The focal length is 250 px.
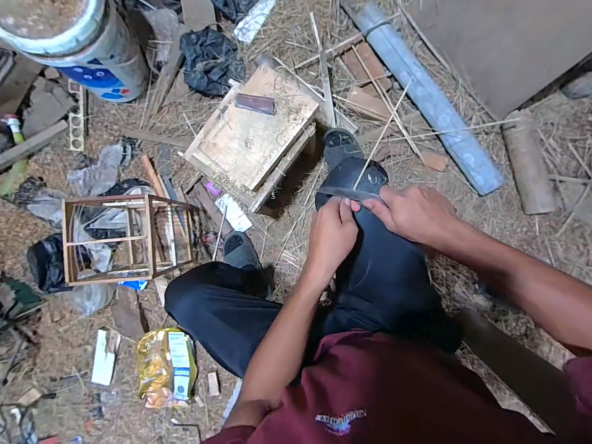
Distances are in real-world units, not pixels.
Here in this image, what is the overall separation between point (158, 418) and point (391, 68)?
154.1cm

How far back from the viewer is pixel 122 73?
0.876 m

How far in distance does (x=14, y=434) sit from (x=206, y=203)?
1180 mm

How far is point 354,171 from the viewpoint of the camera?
16.63 inches

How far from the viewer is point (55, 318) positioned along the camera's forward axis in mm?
972

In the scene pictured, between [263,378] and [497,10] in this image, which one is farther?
[497,10]

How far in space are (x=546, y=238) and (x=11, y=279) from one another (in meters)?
1.854

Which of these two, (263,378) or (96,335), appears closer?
(263,378)

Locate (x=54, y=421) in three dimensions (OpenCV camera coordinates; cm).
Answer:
(-96.7, 79.9, 101.6)

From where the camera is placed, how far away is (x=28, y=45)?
2.194ft

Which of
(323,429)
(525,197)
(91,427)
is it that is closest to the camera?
(323,429)

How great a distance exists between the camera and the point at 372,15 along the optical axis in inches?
32.44

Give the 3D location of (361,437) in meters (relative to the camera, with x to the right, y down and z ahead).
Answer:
(0.055, 0.183, 0.216)

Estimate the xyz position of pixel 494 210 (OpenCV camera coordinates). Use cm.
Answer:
(68.0, -4.1, 86.8)

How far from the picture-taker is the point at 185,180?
3.219ft

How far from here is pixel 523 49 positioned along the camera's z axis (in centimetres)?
73.1

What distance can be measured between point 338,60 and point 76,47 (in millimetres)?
799

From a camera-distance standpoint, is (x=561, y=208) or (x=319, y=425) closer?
(x=319, y=425)

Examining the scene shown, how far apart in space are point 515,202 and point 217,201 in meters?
1.050

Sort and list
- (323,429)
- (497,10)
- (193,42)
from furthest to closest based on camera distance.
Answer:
(193,42), (497,10), (323,429)

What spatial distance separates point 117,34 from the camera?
794 mm

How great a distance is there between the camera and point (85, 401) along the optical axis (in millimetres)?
1009

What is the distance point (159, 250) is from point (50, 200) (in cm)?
42.3
